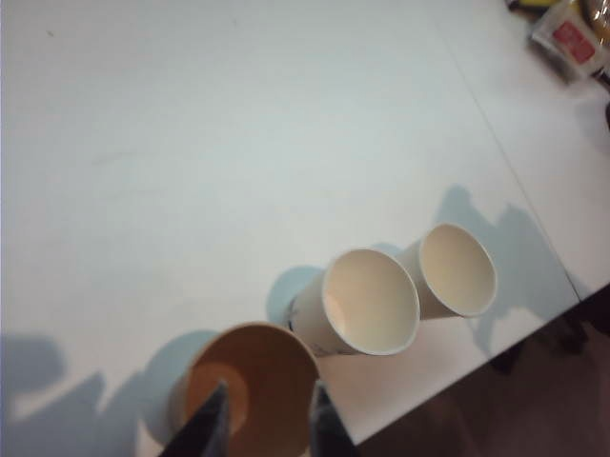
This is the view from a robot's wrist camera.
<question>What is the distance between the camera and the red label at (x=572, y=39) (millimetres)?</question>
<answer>671 millimetres</answer>
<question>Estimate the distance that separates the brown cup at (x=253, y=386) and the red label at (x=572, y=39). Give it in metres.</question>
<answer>0.705 metres</answer>
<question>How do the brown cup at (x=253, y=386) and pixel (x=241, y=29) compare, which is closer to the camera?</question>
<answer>the brown cup at (x=253, y=386)</answer>
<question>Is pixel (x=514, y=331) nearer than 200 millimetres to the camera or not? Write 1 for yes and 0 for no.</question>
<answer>0</answer>
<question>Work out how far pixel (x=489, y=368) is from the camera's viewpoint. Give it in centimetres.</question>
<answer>142.7 centimetres</answer>
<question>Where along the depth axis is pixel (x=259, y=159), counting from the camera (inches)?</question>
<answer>15.1 inches</answer>
